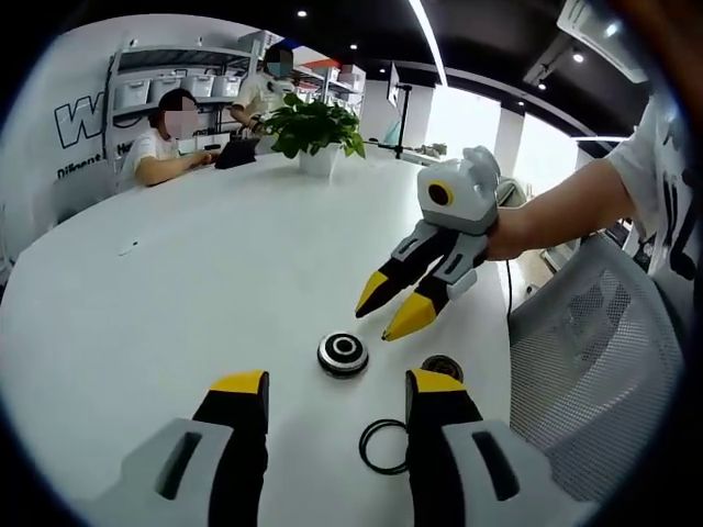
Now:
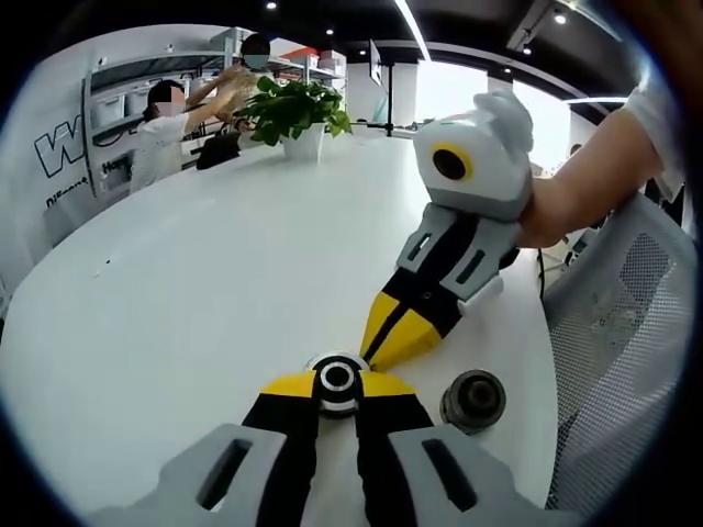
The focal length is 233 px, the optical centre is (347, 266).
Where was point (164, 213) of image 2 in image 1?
[186, 206]
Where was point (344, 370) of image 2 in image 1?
[349, 342]
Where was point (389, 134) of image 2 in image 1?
[398, 156]
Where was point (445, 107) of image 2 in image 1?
[455, 134]
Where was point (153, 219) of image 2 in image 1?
[176, 210]
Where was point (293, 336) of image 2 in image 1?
[309, 320]
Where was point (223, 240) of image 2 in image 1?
[248, 241]
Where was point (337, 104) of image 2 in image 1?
[354, 128]
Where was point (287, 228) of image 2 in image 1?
[303, 238]
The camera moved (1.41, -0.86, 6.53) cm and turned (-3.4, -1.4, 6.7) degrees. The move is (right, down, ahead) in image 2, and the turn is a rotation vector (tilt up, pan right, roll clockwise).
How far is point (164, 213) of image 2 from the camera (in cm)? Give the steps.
Match in image 1: (186, 206)
Lens distortion: too large to triangulate
Estimated depth: about 39.2 cm
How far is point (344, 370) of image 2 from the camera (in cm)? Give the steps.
Match in image 1: (349, 342)
Lens distortion: too large to triangulate
Estimated depth: about 12.5 cm
